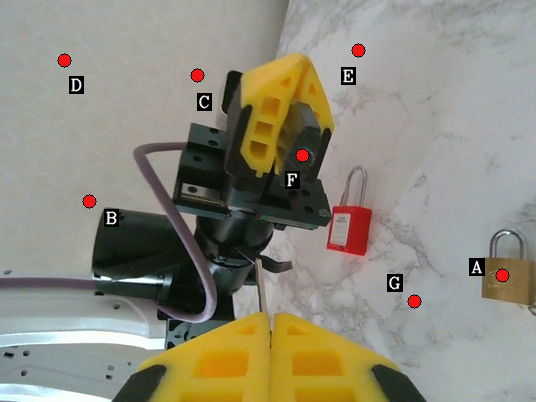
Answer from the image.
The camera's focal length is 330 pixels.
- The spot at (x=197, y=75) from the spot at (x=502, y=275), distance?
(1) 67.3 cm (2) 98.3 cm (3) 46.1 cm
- (1)
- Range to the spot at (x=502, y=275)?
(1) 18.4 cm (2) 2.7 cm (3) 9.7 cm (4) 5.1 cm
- (1)
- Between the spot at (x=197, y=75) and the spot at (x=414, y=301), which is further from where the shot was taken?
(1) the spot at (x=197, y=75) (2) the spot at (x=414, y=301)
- (1)
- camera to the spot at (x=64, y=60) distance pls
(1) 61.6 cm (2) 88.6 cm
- (1)
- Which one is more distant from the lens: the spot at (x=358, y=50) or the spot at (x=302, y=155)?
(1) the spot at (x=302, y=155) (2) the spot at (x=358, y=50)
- (2)
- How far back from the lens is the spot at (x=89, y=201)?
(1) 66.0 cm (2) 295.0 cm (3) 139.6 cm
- (1)
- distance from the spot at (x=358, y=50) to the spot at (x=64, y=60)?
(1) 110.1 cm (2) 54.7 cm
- (2)
